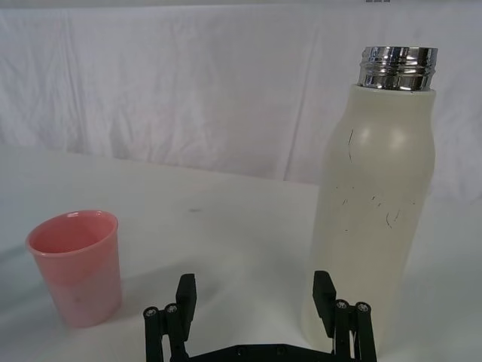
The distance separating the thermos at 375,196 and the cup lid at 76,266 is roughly 9 inches.
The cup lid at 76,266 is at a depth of 9 inches.
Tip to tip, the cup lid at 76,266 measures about 4 inches.
